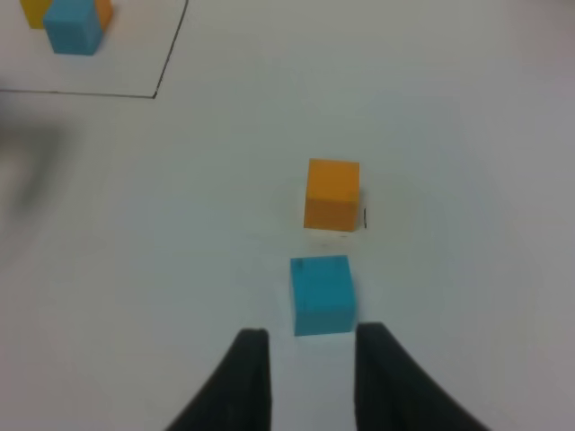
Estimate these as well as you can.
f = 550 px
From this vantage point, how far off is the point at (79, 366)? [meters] Approx. 0.355 m.
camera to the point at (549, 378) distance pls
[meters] Approx. 0.090 m.
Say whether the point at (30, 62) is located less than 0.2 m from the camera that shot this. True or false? False.
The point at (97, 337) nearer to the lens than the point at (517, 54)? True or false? True.
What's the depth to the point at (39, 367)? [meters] Approx. 0.355 m.
